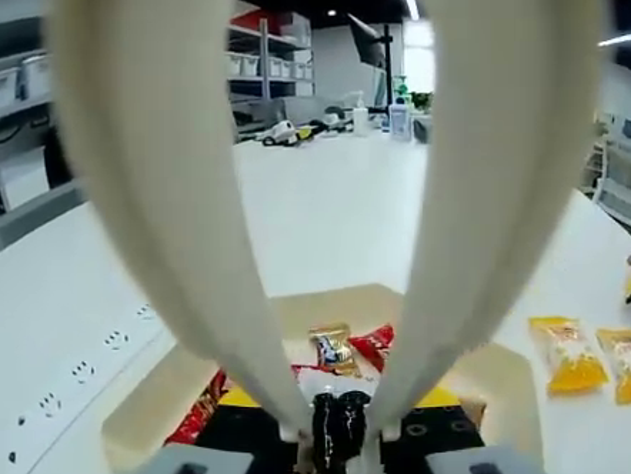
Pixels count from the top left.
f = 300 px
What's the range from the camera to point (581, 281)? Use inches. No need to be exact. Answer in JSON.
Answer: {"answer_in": 8}
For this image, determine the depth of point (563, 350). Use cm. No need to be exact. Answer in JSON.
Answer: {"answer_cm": 13}
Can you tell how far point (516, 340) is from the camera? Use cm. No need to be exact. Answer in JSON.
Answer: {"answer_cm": 17}
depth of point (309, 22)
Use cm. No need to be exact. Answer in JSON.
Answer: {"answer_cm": 389}
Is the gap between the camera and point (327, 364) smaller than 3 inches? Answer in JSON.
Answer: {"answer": false}
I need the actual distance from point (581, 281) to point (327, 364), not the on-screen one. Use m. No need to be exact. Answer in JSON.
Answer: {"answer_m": 0.27}
